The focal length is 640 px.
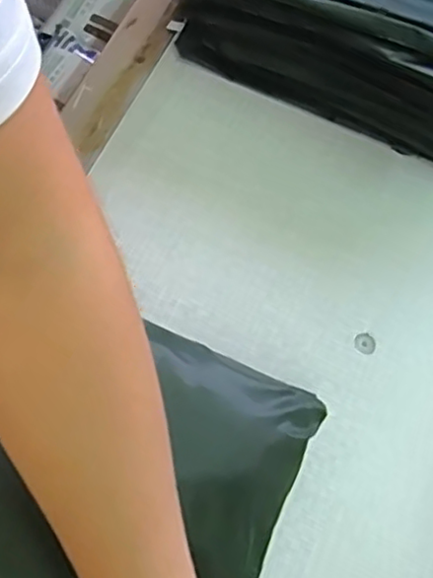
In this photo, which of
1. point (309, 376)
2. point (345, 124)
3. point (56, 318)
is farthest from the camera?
point (345, 124)

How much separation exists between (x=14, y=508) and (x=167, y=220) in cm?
22.1

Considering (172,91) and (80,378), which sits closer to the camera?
(80,378)

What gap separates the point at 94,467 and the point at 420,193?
1.143ft

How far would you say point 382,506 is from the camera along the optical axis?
442 mm

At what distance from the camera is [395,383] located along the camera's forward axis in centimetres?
46.1

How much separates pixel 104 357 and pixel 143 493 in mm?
61

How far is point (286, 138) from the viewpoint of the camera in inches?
20.24

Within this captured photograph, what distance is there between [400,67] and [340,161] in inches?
3.38

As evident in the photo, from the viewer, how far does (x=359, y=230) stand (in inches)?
19.47

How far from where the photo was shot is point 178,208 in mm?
485

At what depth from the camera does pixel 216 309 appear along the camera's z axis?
0.465 m

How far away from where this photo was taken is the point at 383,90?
48.0 cm

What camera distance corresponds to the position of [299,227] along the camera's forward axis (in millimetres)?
491

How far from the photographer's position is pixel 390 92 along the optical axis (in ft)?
1.568

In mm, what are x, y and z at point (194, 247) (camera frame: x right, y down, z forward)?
(-17, -34, 476)

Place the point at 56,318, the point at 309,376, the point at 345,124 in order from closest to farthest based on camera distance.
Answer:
the point at 56,318 < the point at 309,376 < the point at 345,124

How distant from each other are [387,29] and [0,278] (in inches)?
13.80

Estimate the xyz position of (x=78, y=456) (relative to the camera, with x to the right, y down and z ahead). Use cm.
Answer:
(-5.7, 6.5, 27.4)

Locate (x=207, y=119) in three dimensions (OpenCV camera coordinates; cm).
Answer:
(-0.8, -14.2, 51.3)
